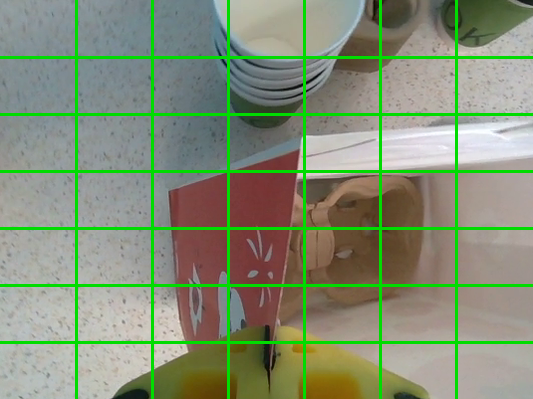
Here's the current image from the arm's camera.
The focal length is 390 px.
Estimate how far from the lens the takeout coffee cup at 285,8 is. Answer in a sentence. Measured from the camera, the takeout coffee cup at 285,8 is 0.259 m away.
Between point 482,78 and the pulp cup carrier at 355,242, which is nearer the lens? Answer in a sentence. Of the pulp cup carrier at 355,242 and point 482,78, nearest the camera position is the pulp cup carrier at 355,242.
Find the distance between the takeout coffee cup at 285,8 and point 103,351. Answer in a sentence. From the takeout coffee cup at 285,8 to point 103,351 it is 0.323 m.
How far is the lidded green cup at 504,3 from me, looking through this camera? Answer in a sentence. Measured from the camera, the lidded green cup at 504,3 is 0.324 m away.
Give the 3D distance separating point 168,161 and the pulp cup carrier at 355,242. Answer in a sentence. The real-world distance between point 168,161 and the pulp cup carrier at 355,242 is approximately 0.193 m.
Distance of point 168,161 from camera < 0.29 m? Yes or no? No
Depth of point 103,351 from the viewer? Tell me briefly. Along the camera's viewing axis, point 103,351 is 0.348 m out.
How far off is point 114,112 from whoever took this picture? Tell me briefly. The range from the camera to point 114,112 is 0.376 m.
